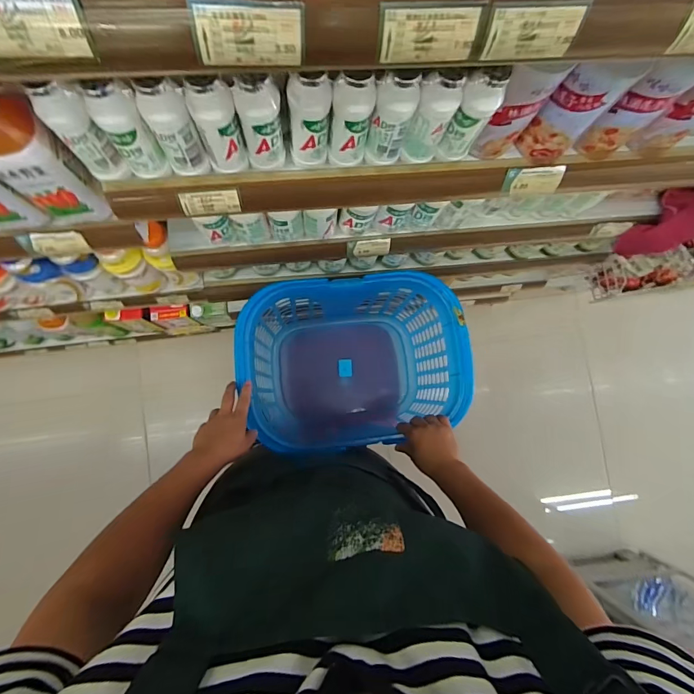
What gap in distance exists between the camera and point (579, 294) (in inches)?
55.54

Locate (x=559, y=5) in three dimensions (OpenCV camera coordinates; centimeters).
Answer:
(12.6, -20.3, 23.5)

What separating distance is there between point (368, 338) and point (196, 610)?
0.747 meters

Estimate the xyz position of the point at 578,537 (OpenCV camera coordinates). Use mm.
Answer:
(939, 774, 1609)

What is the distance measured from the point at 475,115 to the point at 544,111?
0.091 metres

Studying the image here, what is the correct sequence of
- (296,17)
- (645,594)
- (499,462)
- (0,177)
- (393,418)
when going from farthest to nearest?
(499,462) > (645,594) > (393,418) > (0,177) > (296,17)

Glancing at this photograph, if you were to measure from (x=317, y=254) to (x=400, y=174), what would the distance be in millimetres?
239

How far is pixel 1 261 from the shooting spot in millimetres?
583

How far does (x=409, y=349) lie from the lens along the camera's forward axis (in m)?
0.954

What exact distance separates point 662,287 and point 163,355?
141.5cm

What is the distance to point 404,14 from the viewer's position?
0.232 metres

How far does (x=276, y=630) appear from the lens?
0.233 m

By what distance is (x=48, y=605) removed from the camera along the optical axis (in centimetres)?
33.9

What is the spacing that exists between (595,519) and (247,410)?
1.553 meters

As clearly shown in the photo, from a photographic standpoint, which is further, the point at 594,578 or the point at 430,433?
the point at 594,578

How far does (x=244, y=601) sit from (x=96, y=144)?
0.372 meters

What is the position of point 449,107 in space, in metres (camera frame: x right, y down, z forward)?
(0.088, -0.206, 0.341)

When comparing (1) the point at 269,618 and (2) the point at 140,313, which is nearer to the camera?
(1) the point at 269,618

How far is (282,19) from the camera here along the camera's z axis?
22.6cm

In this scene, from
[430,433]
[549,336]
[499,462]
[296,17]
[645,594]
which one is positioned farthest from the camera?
[499,462]

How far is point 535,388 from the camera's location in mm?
1657

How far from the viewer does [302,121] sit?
340mm

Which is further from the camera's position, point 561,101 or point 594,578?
point 594,578
